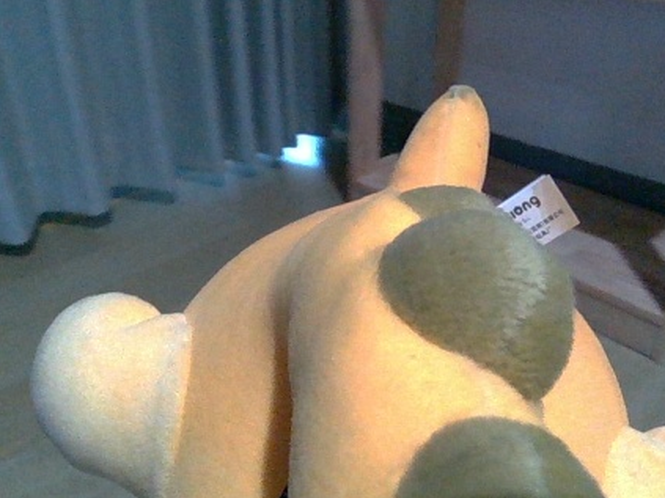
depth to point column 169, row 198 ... 124.9 cm.
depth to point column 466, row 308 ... 6.5 cm.
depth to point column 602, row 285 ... 89.2 cm.
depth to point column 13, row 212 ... 106.1 cm.
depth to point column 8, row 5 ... 93.6 cm.
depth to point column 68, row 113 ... 102.4 cm.
